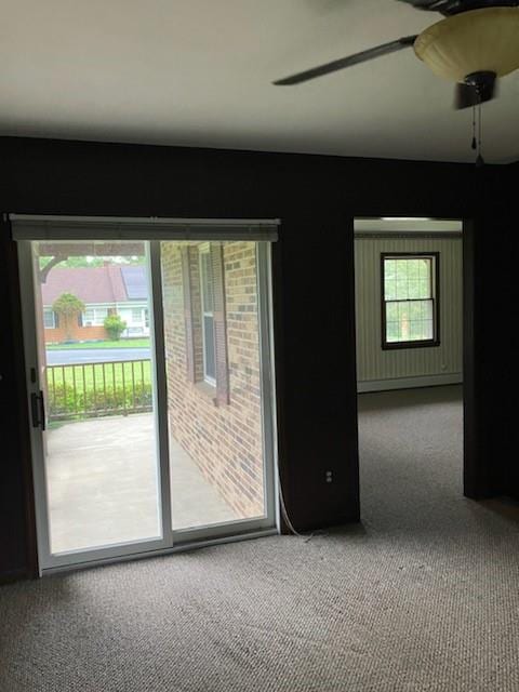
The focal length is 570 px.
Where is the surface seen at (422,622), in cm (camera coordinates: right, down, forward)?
(75, 127, 263)

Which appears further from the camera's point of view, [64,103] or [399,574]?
[399,574]

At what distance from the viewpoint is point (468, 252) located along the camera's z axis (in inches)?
159

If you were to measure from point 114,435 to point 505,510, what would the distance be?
8.75 feet

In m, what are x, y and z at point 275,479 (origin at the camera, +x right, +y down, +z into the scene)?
(0.10, 0.86, 3.67)

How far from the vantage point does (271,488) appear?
3689 millimetres

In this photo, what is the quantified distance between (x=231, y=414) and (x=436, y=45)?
272cm

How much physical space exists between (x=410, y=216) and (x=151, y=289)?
1796 millimetres

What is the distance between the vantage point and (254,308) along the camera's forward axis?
3652 millimetres

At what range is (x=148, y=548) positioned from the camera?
11.3 ft

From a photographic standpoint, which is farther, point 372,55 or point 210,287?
point 210,287

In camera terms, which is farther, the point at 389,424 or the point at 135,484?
the point at 389,424

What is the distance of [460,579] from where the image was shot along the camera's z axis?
9.88 ft

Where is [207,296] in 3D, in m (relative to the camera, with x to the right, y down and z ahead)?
(-0.33, -0.31, 3.64)

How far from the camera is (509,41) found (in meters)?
1.38

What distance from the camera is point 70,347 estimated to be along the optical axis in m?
3.31

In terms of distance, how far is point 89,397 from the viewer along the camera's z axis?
11.1 ft

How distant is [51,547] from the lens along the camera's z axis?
327 centimetres

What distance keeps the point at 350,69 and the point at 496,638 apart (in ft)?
8.06

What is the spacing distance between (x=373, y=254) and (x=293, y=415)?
513 cm

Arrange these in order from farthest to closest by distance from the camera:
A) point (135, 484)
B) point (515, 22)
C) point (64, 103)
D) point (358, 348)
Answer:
point (358, 348)
point (135, 484)
point (64, 103)
point (515, 22)

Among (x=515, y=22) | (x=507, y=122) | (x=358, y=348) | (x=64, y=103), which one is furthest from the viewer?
(x=358, y=348)

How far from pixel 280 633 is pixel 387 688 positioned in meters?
0.55
